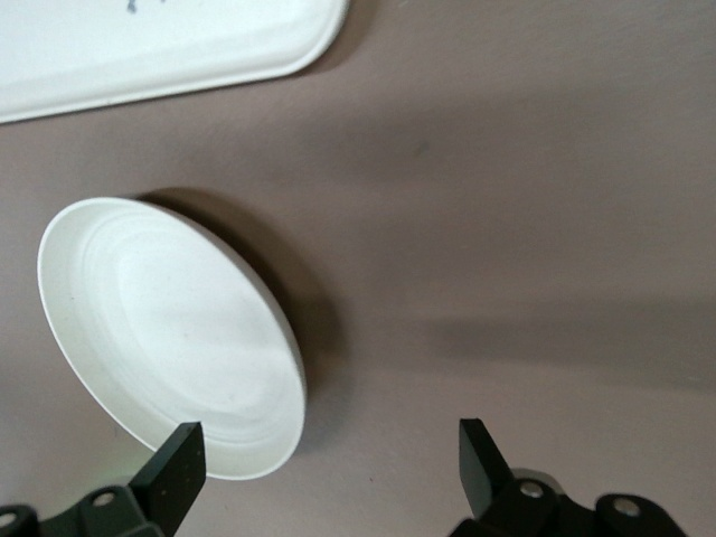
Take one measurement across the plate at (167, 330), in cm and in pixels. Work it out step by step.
True size ≈ 19.1 cm
Opposite edges: (55, 217), (292, 453)
Size in pixels = √((292 − 55)² + (453 − 217)²) = 334 px
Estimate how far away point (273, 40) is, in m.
0.18
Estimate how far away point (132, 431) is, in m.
0.32
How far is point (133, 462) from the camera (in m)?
0.40
